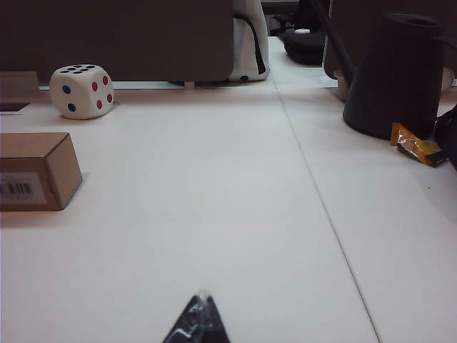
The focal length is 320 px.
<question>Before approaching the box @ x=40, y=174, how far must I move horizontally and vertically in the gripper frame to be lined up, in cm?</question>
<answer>left 19.6; down 10.0</answer>
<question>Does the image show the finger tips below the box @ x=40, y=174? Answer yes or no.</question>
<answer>Yes</answer>
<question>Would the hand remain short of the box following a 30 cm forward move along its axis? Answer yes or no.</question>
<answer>No</answer>
